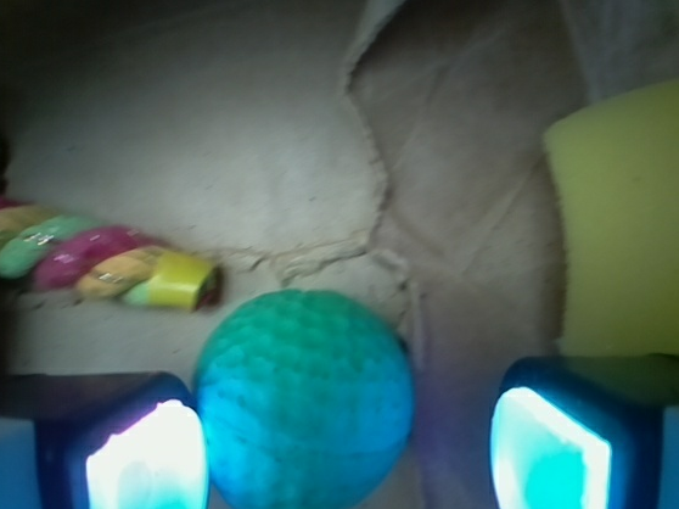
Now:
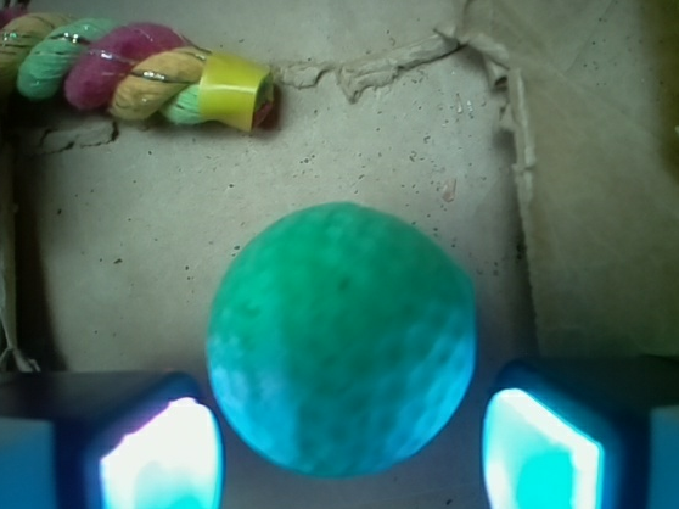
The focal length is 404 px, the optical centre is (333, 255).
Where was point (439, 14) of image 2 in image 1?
[360, 216]
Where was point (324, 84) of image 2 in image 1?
[260, 270]
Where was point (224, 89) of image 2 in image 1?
[169, 289]
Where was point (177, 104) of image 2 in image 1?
[130, 293]
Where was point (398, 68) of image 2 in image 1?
[322, 262]
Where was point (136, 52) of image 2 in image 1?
[97, 256]
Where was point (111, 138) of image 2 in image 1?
[75, 303]
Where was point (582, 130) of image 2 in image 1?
[473, 324]
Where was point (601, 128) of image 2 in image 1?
[490, 322]
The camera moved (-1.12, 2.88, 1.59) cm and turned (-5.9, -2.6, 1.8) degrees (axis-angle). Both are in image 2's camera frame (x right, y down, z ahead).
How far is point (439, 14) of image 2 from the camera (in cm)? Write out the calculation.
Same point in image 1: (360, 216)
Lens distortion: too large to triangulate
Depth ≈ 7.7 cm
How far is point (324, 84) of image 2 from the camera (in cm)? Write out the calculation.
Same point in image 1: (260, 270)
Lens distortion: small
Corrected for the turn = (260, 270) rotated by (5.9, 2.6, -1.8) degrees = (279, 230)
Disparity in y = 230 − 84 = 146 px
Pixels from centre = 230 − 255 = -25 px
Depth = (focal length × move down − pixels from centre × move ahead) / disparity = (404 × 2.88 − (-25) × 1.59) / 146 = (1163.52 − (-39.75)) / 146 = 1203.27 / 146 = 8.2 cm
